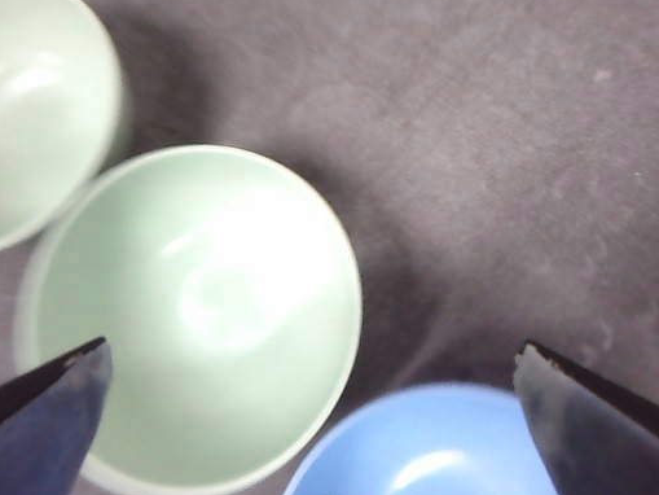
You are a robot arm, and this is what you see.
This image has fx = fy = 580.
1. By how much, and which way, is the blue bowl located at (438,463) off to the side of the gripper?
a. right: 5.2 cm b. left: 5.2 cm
a.
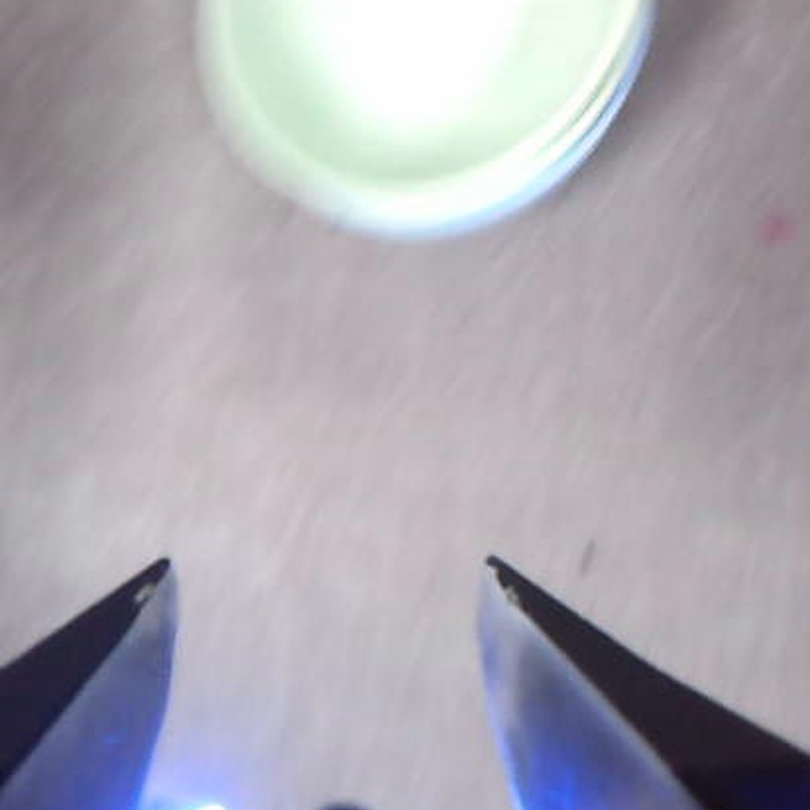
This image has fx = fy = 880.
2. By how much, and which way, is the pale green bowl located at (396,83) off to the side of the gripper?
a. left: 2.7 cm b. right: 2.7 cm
b.
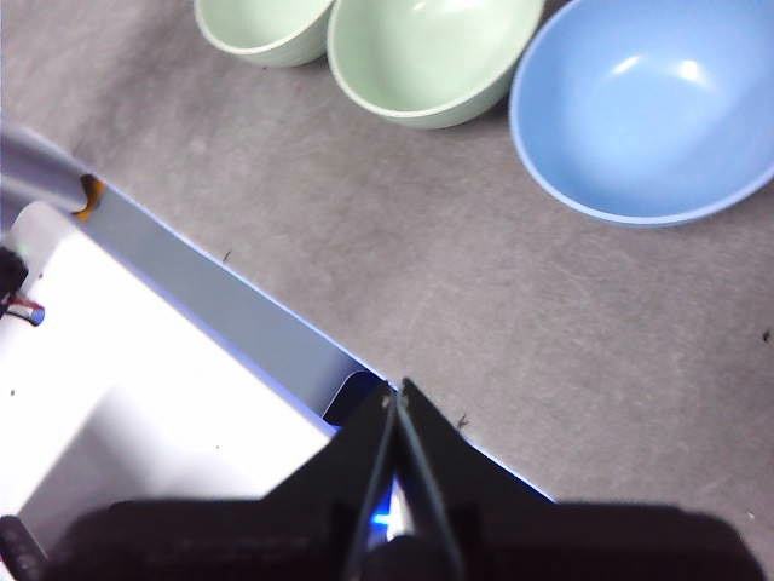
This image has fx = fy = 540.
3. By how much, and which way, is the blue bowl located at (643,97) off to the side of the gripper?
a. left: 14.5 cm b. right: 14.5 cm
b.
